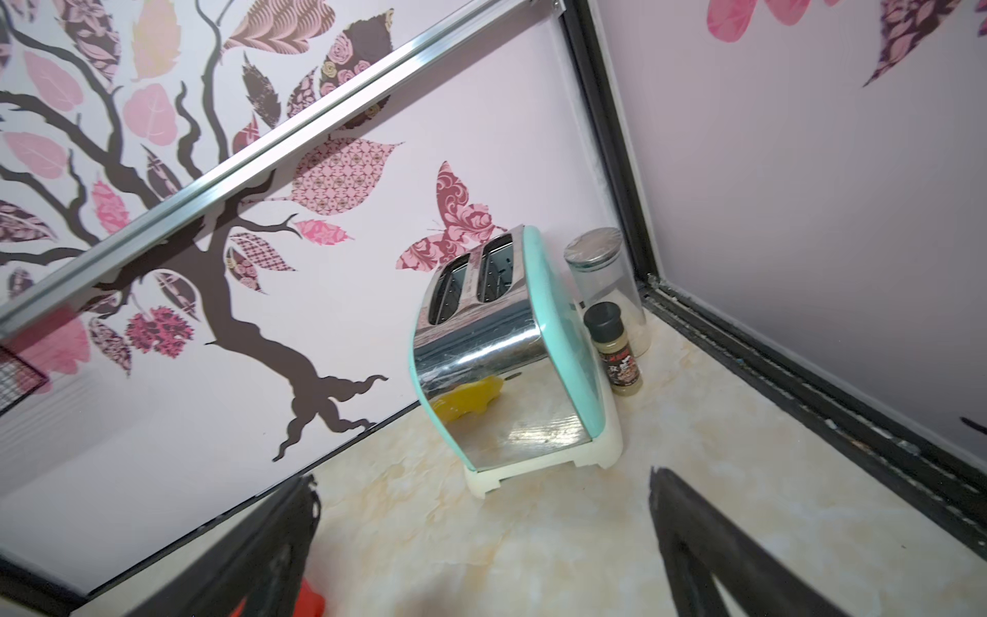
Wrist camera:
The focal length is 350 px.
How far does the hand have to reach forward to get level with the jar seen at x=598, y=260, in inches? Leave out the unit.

11.9

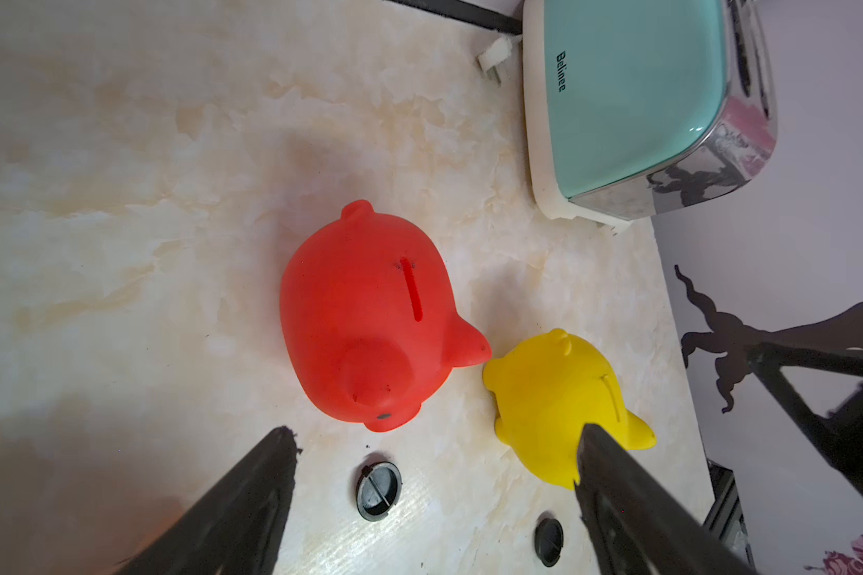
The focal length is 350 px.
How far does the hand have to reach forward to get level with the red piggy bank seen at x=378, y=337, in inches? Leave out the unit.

2.8

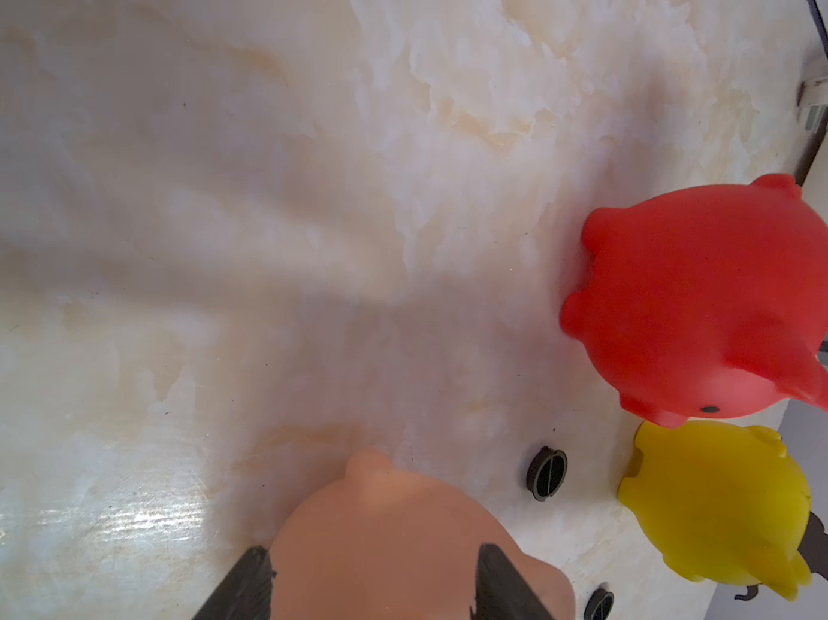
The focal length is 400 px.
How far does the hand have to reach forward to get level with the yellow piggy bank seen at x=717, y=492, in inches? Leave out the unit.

5.9

